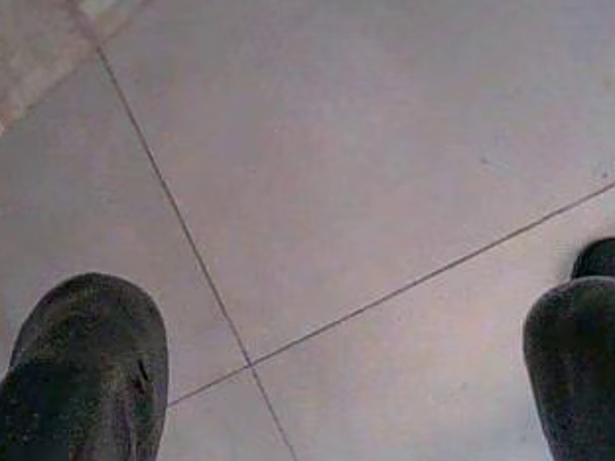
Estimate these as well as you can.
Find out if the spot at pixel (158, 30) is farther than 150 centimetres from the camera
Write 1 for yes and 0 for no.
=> 0
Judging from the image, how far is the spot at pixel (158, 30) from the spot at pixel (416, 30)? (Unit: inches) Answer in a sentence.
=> The distance separating the spot at pixel (158, 30) and the spot at pixel (416, 30) is roughly 9 inches.
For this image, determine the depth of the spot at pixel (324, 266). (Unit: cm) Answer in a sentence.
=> The spot at pixel (324, 266) lies at roughly 66 centimetres from the camera.
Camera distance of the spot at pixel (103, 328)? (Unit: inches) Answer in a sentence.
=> The spot at pixel (103, 328) lies at roughly 3 inches from the camera.
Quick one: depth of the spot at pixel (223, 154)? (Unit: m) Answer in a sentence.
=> In camera coordinates, the spot at pixel (223, 154) has a depth of 0.68 metres.
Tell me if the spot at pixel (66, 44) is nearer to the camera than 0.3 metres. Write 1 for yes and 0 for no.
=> 0
